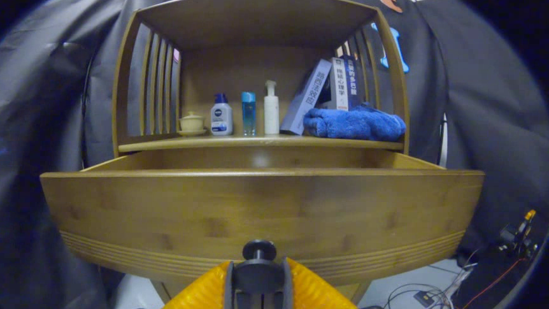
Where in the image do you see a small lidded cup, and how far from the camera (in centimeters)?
[191, 123], 55.2 centimeters

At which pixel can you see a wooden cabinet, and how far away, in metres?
(260, 29), 0.508 metres

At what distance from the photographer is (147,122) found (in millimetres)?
450

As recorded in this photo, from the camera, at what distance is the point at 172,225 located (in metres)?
0.140

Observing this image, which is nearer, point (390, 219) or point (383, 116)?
point (390, 219)

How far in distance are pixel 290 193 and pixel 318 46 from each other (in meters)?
0.681

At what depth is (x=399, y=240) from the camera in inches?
6.14

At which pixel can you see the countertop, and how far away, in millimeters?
[260,143], 324 millimeters

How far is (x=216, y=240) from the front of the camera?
0.469 ft

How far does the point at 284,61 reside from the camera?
0.646m

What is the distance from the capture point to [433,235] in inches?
6.31

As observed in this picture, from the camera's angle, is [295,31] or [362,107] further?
[295,31]

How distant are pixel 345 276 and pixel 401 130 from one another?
300 millimetres

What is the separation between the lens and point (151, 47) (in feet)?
1.265

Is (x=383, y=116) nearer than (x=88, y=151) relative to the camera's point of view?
Yes

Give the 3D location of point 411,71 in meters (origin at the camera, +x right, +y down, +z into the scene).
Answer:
(0.610, -0.453, 0.712)

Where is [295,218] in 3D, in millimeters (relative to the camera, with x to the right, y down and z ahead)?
(16, 53, 145)

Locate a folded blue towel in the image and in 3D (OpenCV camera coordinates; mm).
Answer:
[354,123], at (134, -63, 333)

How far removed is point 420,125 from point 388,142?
0.614 m

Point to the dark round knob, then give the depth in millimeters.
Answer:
(259, 251), 135 millimeters

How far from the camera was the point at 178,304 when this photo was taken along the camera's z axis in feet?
0.220

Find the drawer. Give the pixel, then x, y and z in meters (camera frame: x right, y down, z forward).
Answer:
(260, 215), at (-0.010, 0.049, 0.143)

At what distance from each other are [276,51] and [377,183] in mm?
660
